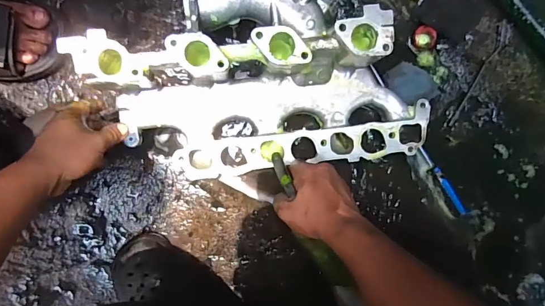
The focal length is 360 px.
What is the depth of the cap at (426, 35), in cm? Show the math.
Endpoints: (411, 37), (437, 37)
True size: about 3.8 cm
Apparent size = 437 - 411 = 26 px
Depth = focal length * true size / apparent size = 360 * 3.8 / 26 = 52.6 cm
